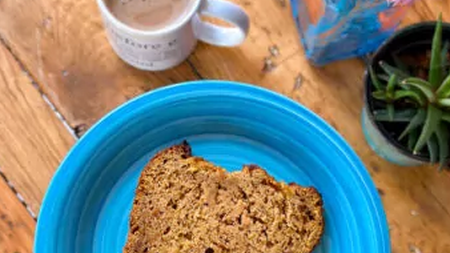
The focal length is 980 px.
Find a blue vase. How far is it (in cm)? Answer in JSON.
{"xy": [336, 1], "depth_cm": 58.8}
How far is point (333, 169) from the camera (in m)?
0.58
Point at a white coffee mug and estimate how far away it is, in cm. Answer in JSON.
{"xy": [176, 31], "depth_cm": 58.4}
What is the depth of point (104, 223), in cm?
59.9
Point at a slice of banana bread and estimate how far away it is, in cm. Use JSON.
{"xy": [213, 236], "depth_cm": 58.5}
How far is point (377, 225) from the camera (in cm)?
57.2
